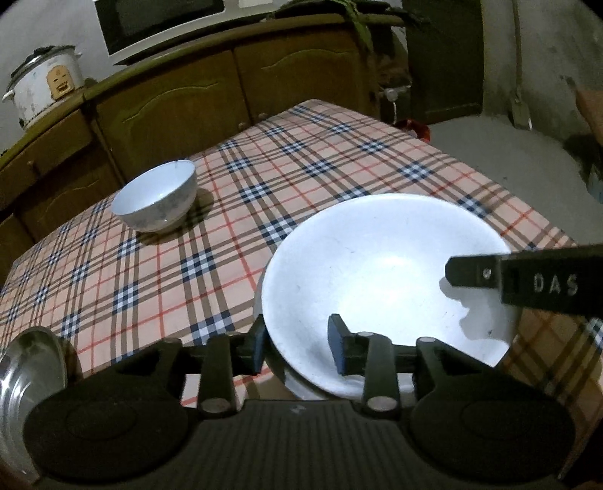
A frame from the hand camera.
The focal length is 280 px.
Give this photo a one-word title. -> Tableware
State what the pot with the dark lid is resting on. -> The pot is on top of the wooden cabinet.
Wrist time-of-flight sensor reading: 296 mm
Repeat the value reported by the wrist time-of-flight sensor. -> 296 mm
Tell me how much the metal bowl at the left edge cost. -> I can't tell what the metal bowl cost from a photo.
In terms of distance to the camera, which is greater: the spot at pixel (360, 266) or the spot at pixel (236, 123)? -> The spot at pixel (236, 123).
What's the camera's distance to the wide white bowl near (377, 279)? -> 7.6 in.
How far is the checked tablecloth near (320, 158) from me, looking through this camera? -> 16.1 in.
